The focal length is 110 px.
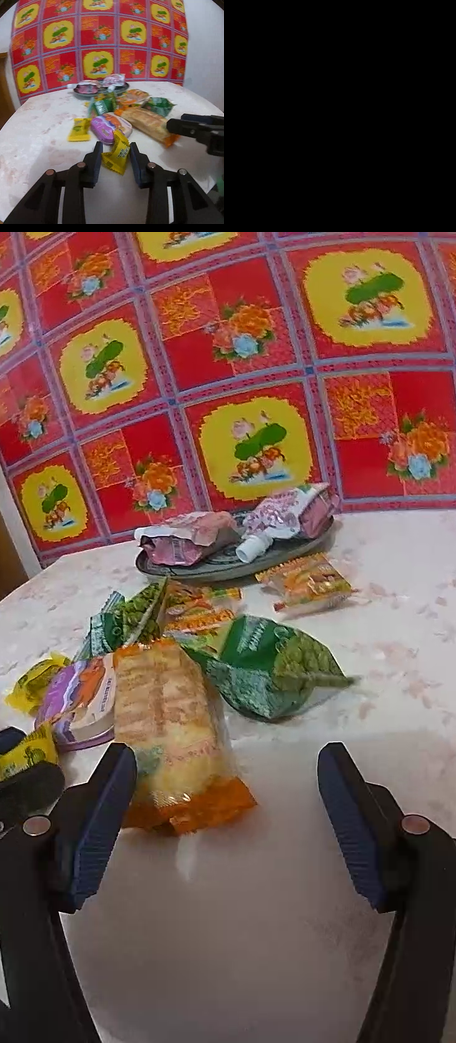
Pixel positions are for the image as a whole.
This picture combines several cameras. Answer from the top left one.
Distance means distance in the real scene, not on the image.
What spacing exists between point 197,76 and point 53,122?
33.35 inches

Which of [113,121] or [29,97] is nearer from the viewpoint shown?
[113,121]

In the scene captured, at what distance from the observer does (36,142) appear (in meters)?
0.13

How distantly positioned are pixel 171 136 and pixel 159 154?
2.9 centimetres

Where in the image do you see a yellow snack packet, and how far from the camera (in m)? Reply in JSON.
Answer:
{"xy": [117, 155], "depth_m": 0.102}

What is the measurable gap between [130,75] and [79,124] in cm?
35.3

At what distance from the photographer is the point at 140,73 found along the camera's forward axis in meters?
0.44

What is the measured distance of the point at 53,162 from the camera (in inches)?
4.19

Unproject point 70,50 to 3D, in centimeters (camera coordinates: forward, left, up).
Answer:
(31.4, 15.3, 22.6)

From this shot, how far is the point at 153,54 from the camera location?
0.40 metres

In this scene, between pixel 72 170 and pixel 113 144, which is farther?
pixel 113 144

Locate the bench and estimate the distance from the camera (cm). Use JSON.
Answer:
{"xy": [33, 138], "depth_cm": 14.2}

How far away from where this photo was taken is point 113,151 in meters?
0.10

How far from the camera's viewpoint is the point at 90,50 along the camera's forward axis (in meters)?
0.34

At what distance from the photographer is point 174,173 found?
6.4 cm

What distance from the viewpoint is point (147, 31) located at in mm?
339

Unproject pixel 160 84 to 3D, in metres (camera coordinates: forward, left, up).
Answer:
(0.395, -0.201, 0.117)

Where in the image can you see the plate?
(100,91)

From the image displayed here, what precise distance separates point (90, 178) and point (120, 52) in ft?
1.38

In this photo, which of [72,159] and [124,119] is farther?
[124,119]
